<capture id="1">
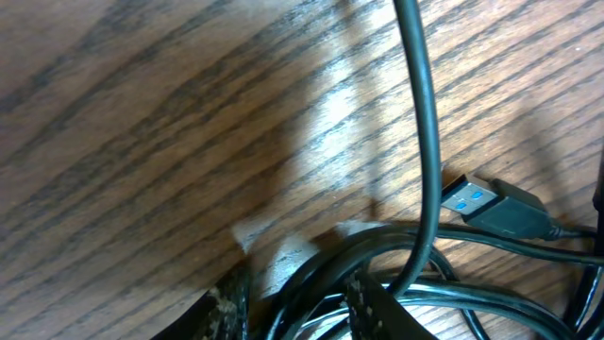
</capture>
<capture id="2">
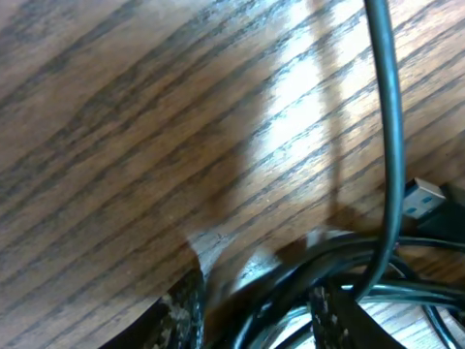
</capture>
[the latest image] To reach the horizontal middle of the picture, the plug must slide left.
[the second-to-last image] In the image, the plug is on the right.
